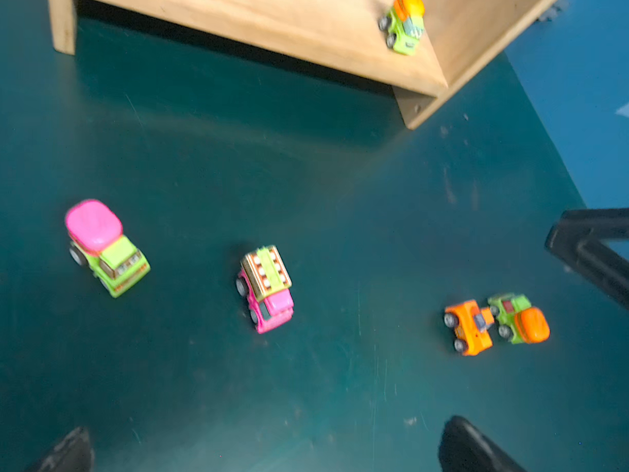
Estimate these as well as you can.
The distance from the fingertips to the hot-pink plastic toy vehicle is 14.6 cm.
